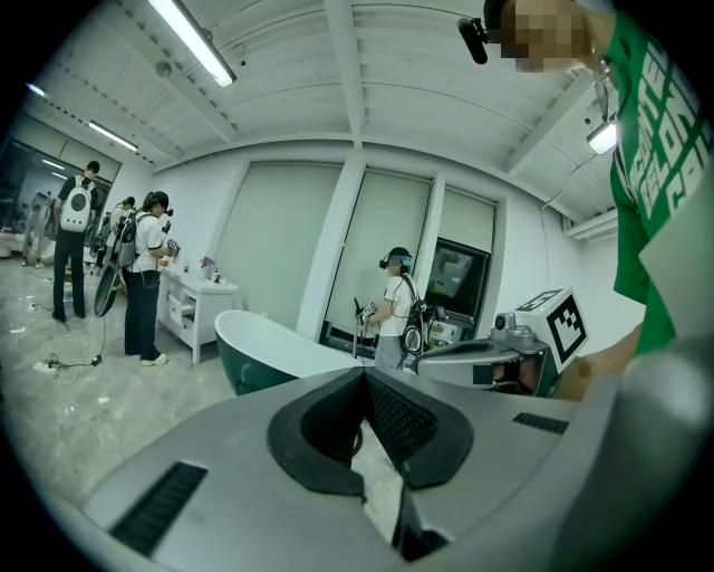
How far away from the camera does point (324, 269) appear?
64.05 inches

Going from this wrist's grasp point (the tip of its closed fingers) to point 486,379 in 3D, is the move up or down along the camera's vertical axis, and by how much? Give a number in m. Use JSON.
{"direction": "down", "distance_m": 0.034}

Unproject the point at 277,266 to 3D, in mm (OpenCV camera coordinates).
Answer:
(-952, -220, 1834)

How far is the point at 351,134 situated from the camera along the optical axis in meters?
1.457

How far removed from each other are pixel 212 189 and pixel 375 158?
93.57 inches

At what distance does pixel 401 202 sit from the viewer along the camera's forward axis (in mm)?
1756

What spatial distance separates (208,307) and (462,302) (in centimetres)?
265.7

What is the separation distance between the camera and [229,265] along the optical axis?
75.01 inches

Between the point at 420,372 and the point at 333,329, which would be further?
the point at 333,329

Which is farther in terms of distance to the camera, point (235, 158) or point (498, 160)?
point (235, 158)

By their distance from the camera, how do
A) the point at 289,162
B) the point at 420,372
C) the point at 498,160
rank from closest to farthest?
1. the point at 420,372
2. the point at 498,160
3. the point at 289,162

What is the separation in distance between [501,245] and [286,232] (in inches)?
95.10

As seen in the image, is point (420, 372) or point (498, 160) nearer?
point (420, 372)

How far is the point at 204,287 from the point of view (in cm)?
124.1

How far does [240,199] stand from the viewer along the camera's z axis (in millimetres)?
1961

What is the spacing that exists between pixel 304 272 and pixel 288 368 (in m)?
0.991

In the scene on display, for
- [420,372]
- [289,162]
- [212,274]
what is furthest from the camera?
[289,162]

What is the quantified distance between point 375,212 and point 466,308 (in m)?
1.480

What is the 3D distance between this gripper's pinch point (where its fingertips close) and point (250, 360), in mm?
1091

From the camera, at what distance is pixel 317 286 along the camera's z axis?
5.324 feet

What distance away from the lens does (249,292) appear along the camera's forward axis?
1851 millimetres

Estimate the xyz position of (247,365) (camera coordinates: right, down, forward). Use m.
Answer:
(-0.698, 0.499, 0.878)

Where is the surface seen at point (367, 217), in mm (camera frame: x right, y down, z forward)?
(88, -753, 1788)

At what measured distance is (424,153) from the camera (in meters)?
1.536

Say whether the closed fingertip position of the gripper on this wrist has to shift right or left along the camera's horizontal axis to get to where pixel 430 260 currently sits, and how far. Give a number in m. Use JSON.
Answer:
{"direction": "right", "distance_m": 0.652}

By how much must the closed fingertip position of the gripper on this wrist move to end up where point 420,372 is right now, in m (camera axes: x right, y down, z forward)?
(0.053, 0.035, 0.045)
